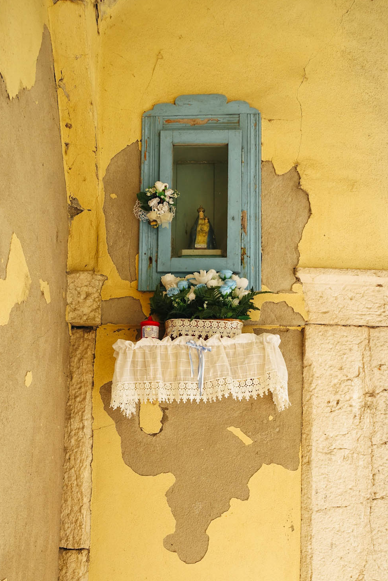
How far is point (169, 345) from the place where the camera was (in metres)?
2.38

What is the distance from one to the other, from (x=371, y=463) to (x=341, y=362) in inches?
20.2

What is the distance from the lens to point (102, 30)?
300 cm

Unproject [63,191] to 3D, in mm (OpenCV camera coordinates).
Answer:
(-711, -541, 2810)

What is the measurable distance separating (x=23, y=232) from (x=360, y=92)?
2.00m

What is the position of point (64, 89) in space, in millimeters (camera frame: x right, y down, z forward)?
(-687, -1069, 2743)

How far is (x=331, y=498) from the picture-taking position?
2.54 meters

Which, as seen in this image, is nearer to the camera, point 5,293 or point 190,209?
point 5,293

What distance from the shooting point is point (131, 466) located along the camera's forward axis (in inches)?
104

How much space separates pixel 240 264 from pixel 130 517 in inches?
55.6

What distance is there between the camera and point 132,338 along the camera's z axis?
9.08 ft

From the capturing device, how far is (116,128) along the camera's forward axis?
294 centimetres

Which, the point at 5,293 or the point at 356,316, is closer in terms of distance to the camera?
the point at 5,293

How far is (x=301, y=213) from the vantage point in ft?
9.28

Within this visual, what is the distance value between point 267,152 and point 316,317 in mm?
959

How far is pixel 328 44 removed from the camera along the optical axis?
2944mm

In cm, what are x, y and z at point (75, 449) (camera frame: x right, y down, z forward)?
(-62, 82, 267)

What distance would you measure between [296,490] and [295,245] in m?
1.27

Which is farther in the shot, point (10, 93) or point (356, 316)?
point (356, 316)

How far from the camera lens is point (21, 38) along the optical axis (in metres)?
2.25

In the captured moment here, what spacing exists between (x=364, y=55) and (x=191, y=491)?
2.56 meters
